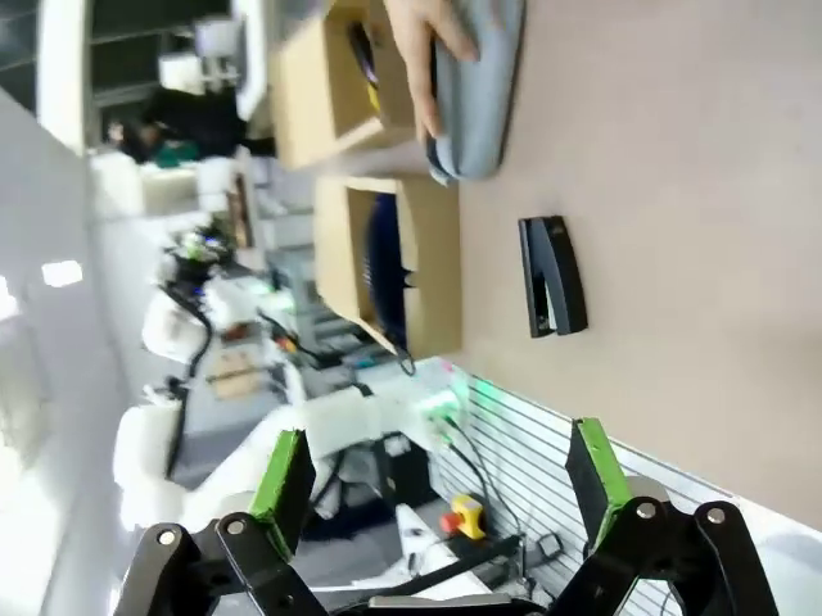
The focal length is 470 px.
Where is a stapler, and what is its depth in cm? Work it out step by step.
Location: (552, 275)
Edges: (546, 215), (560, 335)
Apparent size = sqrt((560 - 546)^2 + (335 - 215)^2) = 121 px
Actual size ≈ 11.4 cm
Distance = focal length * actual size / apparent size = 470 * 11.4 / 121 = 44.3 cm
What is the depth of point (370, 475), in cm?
285.3
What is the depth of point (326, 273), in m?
0.856
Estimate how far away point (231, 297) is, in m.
2.408
